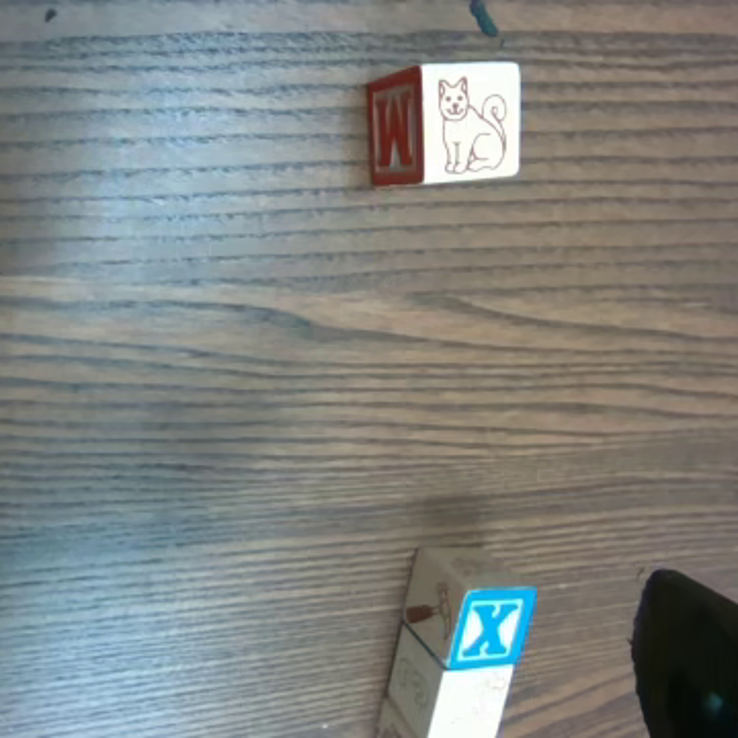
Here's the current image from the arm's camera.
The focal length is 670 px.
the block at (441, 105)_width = 2.9 centimeters
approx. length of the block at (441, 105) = 4.1 centimeters
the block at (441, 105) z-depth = 17.0 centimeters
